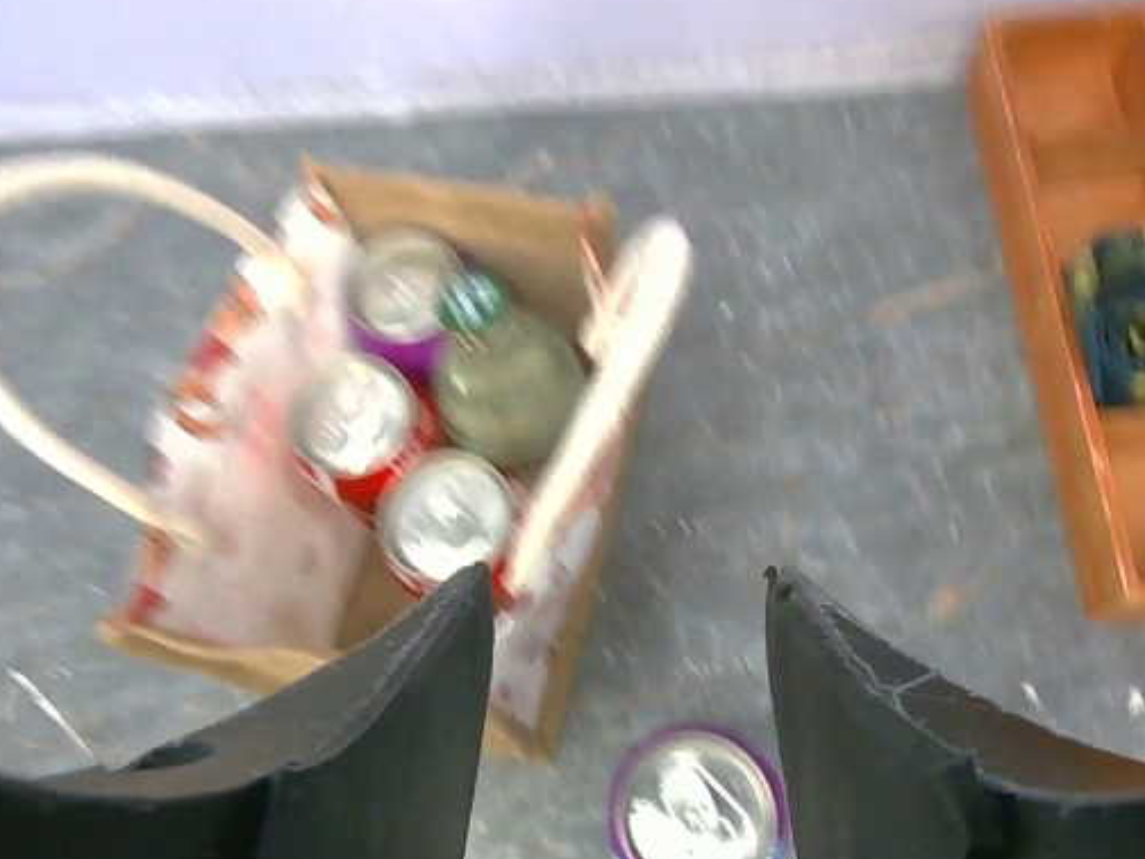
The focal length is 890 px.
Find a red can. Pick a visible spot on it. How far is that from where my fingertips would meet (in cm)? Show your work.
Where the fingertips would meet: pixel (627, 596), depth ≈ 14.9 cm
Red can: pixel (362, 426), depth ≈ 37.0 cm
Forward = object depth − fingertip depth = 37.0 − 14.9 = 22.1 cm
Right of the fingertips ≈ -11.3 cm
Down from the fingertips ≈ -4.6 cm
Distance = √(forward² + right² + down²) = √(22.1² + (-11.3)² + (-4.6)²) = 25.2 cm
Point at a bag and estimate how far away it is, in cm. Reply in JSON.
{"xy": [262, 578], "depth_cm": 39.1}
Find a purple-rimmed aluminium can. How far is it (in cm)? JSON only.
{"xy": [696, 801], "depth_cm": 30.6}
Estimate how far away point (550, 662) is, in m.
0.434
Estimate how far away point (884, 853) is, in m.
0.077
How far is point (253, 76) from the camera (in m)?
0.570
